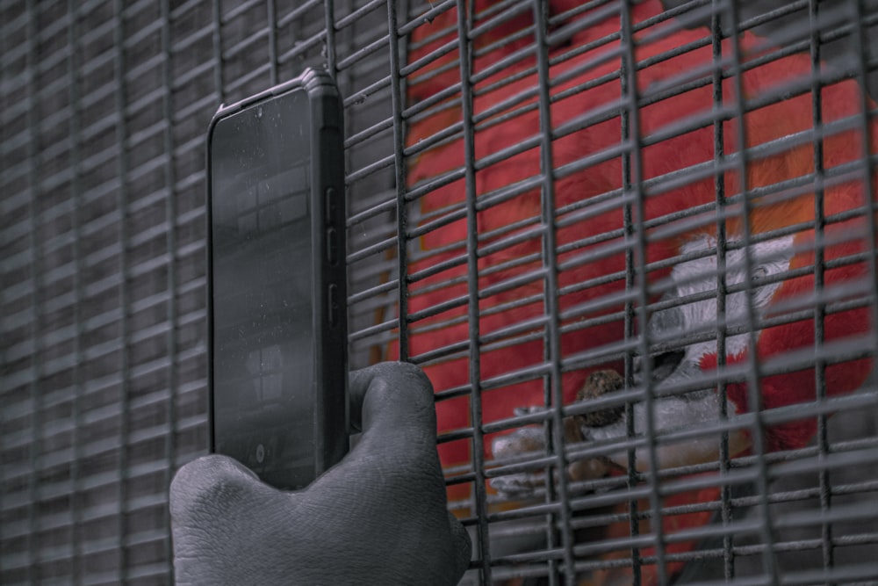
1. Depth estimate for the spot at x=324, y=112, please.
58.9 cm
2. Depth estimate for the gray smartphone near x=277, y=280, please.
60.7 cm
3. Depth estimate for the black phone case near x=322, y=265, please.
58.1 cm
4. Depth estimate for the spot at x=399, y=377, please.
58.6 cm
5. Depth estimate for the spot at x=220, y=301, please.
63.3 cm
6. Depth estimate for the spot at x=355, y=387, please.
59.8 cm
